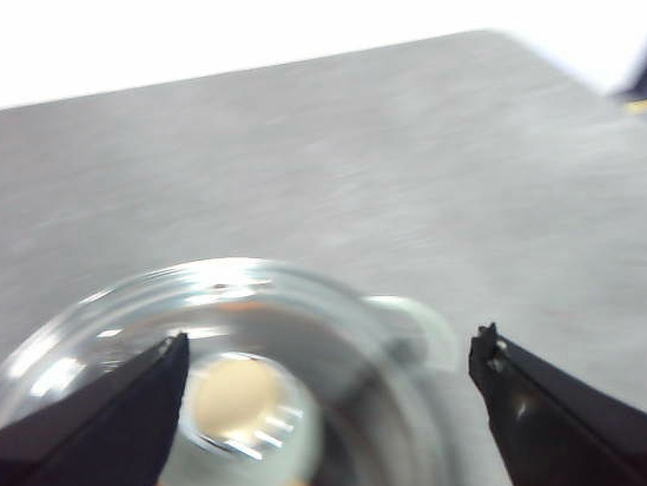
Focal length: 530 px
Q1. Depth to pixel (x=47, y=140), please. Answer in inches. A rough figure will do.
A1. 24in

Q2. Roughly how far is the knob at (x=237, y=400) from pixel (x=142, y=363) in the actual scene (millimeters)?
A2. 109mm

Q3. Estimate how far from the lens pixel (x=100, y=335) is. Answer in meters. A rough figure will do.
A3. 0.30m

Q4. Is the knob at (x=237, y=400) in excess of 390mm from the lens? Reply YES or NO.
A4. NO

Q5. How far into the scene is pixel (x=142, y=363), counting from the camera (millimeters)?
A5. 110mm

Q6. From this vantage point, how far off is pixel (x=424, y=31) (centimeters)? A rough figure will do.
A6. 93cm

